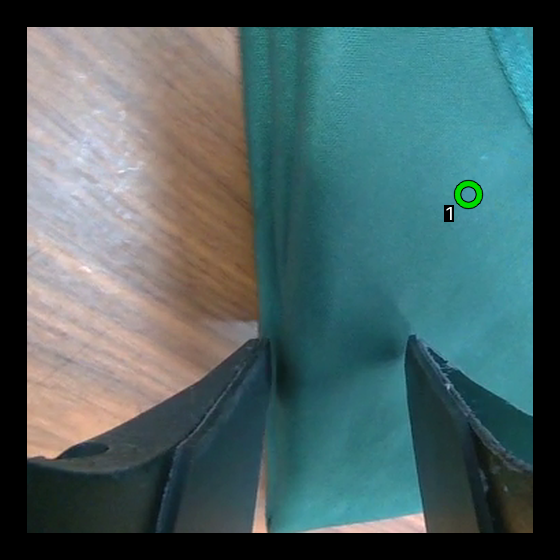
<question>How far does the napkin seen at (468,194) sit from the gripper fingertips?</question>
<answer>0.058 m</answer>
